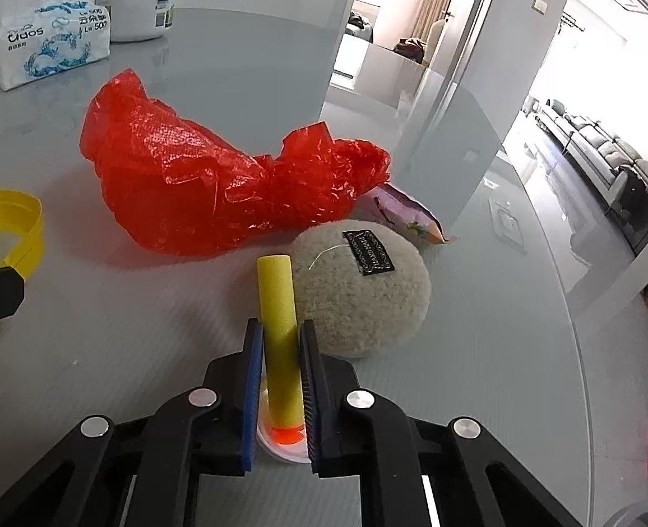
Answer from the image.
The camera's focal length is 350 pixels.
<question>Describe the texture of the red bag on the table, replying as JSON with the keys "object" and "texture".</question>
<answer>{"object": "red bag", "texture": "crinkled and shiny"}</answer>
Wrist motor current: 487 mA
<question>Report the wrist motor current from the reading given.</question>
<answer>The wrist motor current is 487 mA.</answer>
<question>From the camera, how far is the spot at column 461, row 137? (in centimetres)</question>
<answer>43.9 centimetres.</answer>
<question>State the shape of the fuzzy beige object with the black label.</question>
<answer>Round, like a ball</answer>
<question>Find the real distance, not the image one, between the spot at column 174, row 32 and the yellow foam stick seen at column 277, row 314. (in centimetres)</question>
<answer>Approximately 62.4 centimetres.</answer>
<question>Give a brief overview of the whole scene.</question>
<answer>A black two-fingered gripper reaches over a glossy grey table, with a yellow stick standing between its fingers. A fuzzy beige ball, a crumpled red plastic bag and a few other items lie on the table. A bright room with a grey sofa is visible in the background.</answer>
<question>From the camera, how far is the spot at column 174, row 32? (in centimetres)</question>
<answer>It's about 48.3 centimetres away.</answer>
<question>Distance from camera to the yellow foam stick seen at column 277, row 314: does it exceed 7.1 centimetres?</question>
<answer>Yes.</answer>
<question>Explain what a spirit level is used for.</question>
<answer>A spirit level is used to check whether a surface is perfectly horizontal or vertical.</answer>
